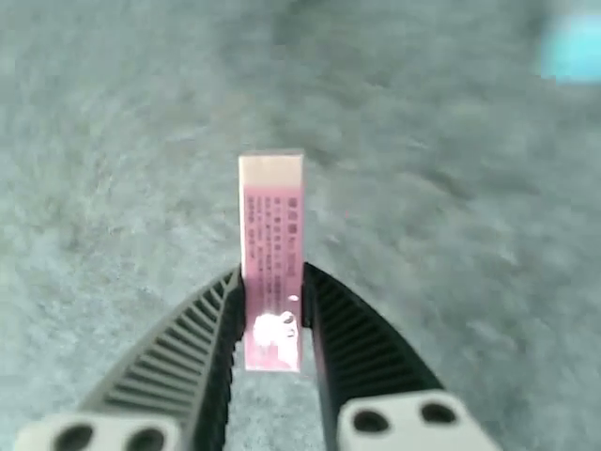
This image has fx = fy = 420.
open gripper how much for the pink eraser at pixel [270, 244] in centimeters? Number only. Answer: 1.8
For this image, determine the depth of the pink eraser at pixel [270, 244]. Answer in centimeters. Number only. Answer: 12.0
